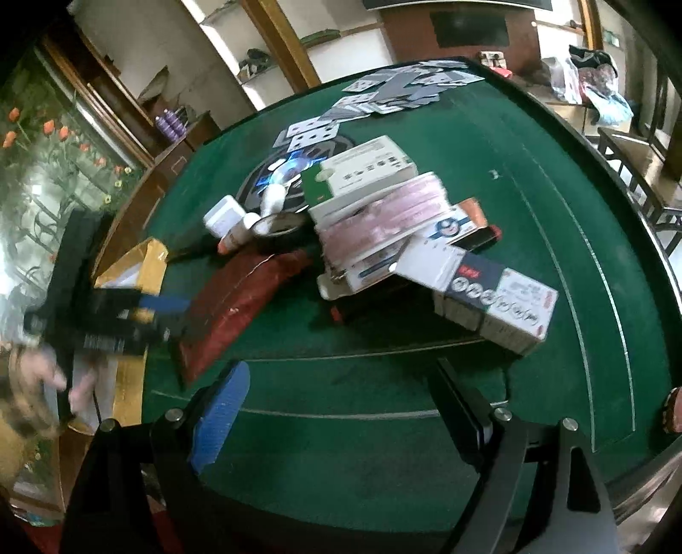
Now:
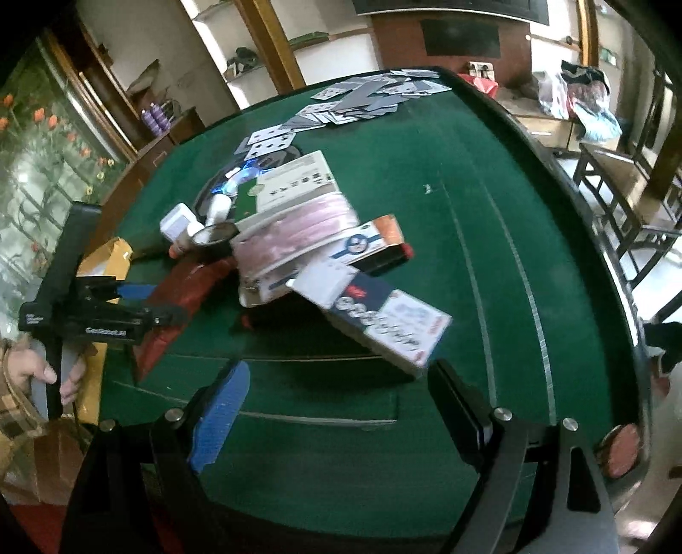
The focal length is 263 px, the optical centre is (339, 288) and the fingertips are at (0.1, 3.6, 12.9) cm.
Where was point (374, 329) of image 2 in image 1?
[496, 308]
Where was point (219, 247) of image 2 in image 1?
[284, 238]
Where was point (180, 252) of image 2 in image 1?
[232, 247]
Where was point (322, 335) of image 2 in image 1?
[417, 323]
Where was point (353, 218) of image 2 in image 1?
[447, 200]
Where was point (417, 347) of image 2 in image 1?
[537, 321]
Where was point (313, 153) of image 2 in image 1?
[379, 138]
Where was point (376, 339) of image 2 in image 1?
[498, 317]
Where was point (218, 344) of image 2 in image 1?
[294, 343]
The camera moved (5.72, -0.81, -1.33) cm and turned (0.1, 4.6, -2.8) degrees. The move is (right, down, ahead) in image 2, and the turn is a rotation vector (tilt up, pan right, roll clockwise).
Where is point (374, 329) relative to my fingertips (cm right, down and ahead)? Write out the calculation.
Match in image 1: (496, 308)
Lens distortion: too large to triangulate
Depth by eye ≈ 15.1 cm
Right of the camera = (x − centre x) × depth / focal length = (374 − 339) × 15.1 / 263 = 2.0 cm
Down from the camera = (y − centre y) × depth / focal length = (329 − 288) × 15.1 / 263 = 2.4 cm
Offset = (right, down, depth) − fingertips = (2.0, 2.4, 15.1) − (0.1, 3.6, 12.9) = (1.9, -1.2, 2.2) cm
Between the fingers? no
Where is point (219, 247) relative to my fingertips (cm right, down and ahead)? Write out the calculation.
Match in image 1: (284, 238)
Lens distortion: too large to triangulate
Depth by eye ≈ 24.5 cm
Right of the camera ≈ -12.2 cm
Down from the camera ≈ -4.2 cm
Offset = (right, down, depth) − fingertips = (-12.2, -4.2, 24.5) − (0.1, 3.6, 12.9) = (-12.3, -7.8, 11.6) cm
Between the fingers? no
